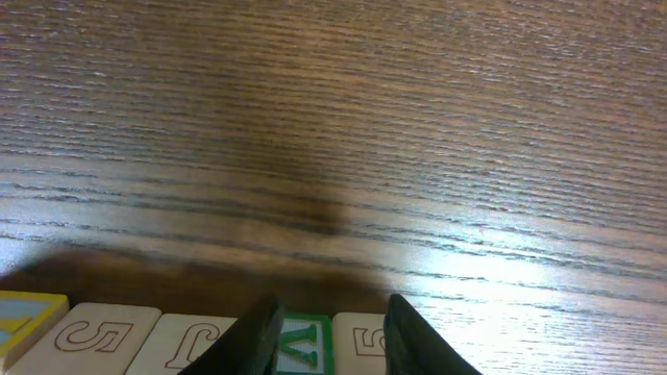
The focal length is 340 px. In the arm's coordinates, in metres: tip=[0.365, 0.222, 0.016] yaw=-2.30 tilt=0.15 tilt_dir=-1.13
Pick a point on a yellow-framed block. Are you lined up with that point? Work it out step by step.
Yellow-framed block: at (31, 310)
Where the gripper would land: (326, 266)
Error right in the image ≈ -0.095 m
Error up in the image ≈ -0.010 m
Image right, in the arm's axes = (cos(yaw), sin(yaw)) = (cos(-2.30), sin(-2.30)) = (-0.666, -0.746)
Image up, in the arm's axes = (-sin(yaw), cos(yaw)) = (0.746, -0.666)
Move = error right * image right + error up * image up = -0.095 * (-0.666, -0.746) + (-0.010) * (0.746, -0.666) = (0.056, 0.078) m
Target = tip + move = (0.365, 0.222) + (0.056, 0.078) = (0.421, 0.300) m
Distance to move = sqrt(0.056^2 + 0.078^2) = 0.096 m
Lined up (within 0.02 m)? 0.096 >= 0.02, so no
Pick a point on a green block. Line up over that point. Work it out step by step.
Green block: at (304, 343)
Where the gripper would land: (326, 266)
Error right in the image ≈ -0.008 m
Error up in the image ≈ -0.020 m
Image right, in the arm's axes = (cos(yaw), sin(yaw)) = (cos(-2.30), sin(-2.30)) = (-0.666, -0.746)
Image up, in the arm's axes = (-sin(yaw), cos(yaw)) = (0.746, -0.666)
Move = error right * image right + error up * image up = -0.008 * (-0.666, -0.746) + (-0.020) * (0.746, -0.666) = (-0.010, 0.019) m
Target = tip + move = (0.365, 0.222) + (-0.010, 0.019) = (0.355, 0.241) m
Distance to move = sqrt((-0.010)^2 + 0.019^2) = 0.021 m
Lined up to begin with (within 0.02 m)? 0.021 >= 0.02, so no
